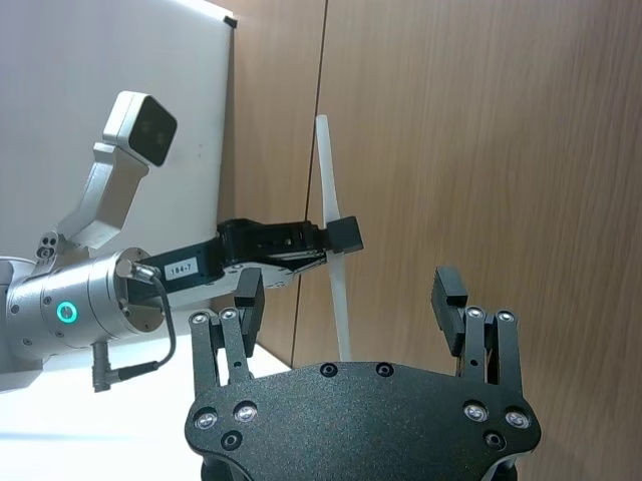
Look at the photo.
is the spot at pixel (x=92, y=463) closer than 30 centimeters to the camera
Nope.
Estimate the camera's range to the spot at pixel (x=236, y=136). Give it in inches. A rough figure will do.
34 inches.
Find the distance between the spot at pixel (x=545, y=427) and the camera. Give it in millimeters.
351 millimeters.
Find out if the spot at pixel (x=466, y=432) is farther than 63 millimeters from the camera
Yep.
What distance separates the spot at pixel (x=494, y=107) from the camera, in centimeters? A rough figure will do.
40 centimeters.
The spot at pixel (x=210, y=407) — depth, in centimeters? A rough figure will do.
12 centimeters.
